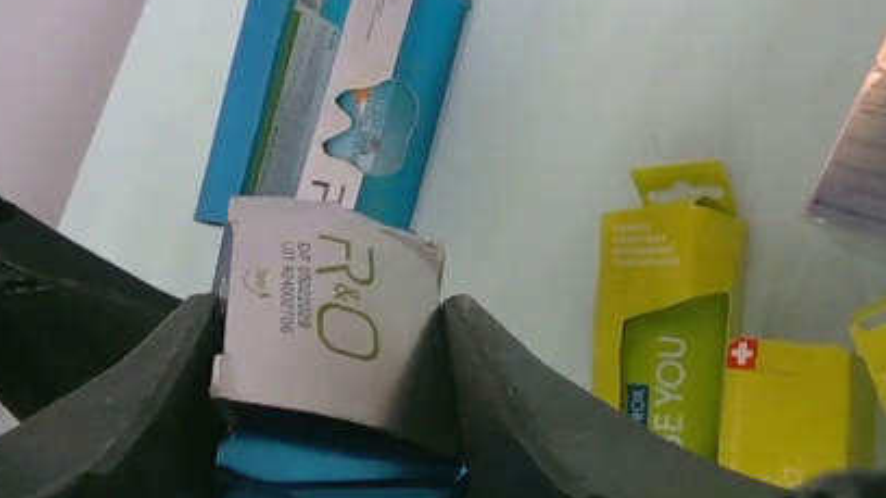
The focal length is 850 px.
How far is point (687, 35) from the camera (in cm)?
35.0
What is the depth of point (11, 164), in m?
0.752
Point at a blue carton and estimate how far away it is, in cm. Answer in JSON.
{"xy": [402, 33], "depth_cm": 42.0}
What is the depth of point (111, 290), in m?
0.172
